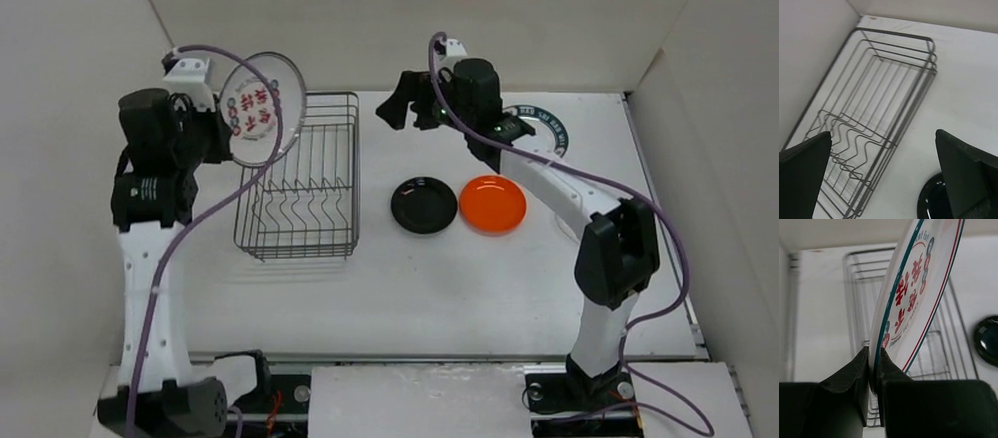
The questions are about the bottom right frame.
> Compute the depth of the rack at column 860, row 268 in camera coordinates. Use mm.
562 millimetres, roughly.
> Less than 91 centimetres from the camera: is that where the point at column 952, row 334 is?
yes
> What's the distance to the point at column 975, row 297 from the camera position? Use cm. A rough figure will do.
The point at column 975, row 297 sits about 55 centimetres away.
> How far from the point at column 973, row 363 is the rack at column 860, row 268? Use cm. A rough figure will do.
Estimated: 43 centimetres.
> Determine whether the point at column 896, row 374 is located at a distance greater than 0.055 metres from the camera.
yes
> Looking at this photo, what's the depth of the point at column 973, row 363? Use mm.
The depth is 487 millimetres.
